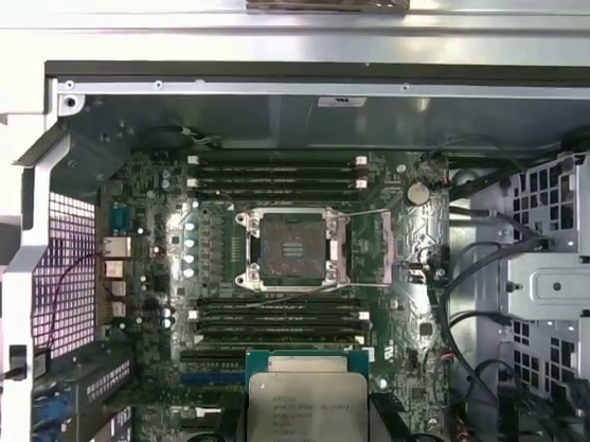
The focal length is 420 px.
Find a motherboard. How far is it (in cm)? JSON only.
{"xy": [237, 251], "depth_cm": 37.9}
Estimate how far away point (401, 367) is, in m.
0.378
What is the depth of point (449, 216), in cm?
38.3
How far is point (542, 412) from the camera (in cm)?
29.7
